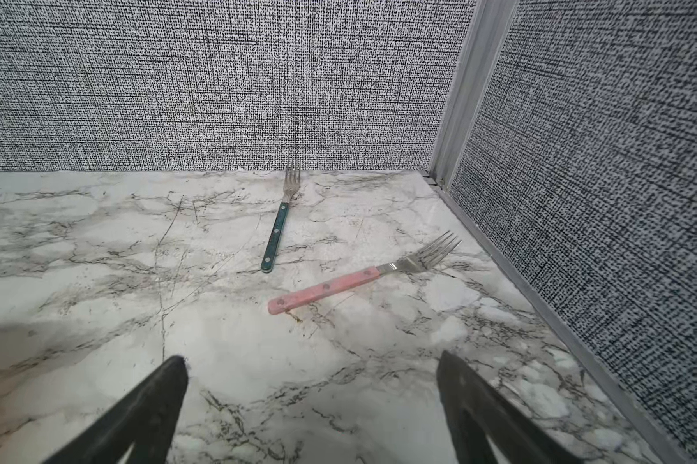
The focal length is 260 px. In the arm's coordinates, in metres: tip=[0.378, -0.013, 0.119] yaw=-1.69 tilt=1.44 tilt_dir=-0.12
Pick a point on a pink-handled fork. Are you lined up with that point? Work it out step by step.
Pink-handled fork: at (325, 289)
Where the gripper would land if lowered straight down: below the image
Gap right in the image ≈ 0.013 m
Gap up in the image ≈ 0.129 m
Image right, in the arm's axes = (cos(yaw), sin(yaw)) = (cos(-1.69), sin(-1.69)) = (-0.119, -0.993)
Image up, in the arm's axes = (-sin(yaw), cos(yaw)) = (0.993, -0.119)
Move = gap right * image right + gap up * image up = 0.013 * (-0.119, -0.993) + 0.129 * (0.993, -0.119) = (0.127, -0.028) m
Goal = tip + move = (0.378, -0.013) + (0.127, -0.028) = (0.505, -0.041) m
Length of the move = sqrt(0.127^2 + (-0.028)^2) = 0.130 m
Lined up (within 0.02 m)? 0.130 >= 0.02, so no
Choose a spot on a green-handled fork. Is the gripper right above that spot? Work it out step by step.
Green-handled fork: at (276, 235)
Where the gripper would land if lowered straight down: below the image
Gap right in the image ≈ -0.044 m
Gap up in the image ≈ 0.202 m
Image right, in the arm's axes = (cos(yaw), sin(yaw)) = (cos(-1.69), sin(-1.69)) = (-0.119, -0.993)
Image up, in the arm's axes = (-sin(yaw), cos(yaw)) = (0.993, -0.119)
Move = gap right * image right + gap up * image up = -0.044 * (-0.119, -0.993) + 0.202 * (0.993, -0.119) = (0.206, 0.020) m
Goal = tip + move = (0.378, -0.013) + (0.206, 0.020) = (0.584, 0.007) m
Length of the move = sqrt(0.206^2 + 0.020^2) = 0.207 m
Lined up (within 0.02 m)? 0.207 >= 0.02, so no
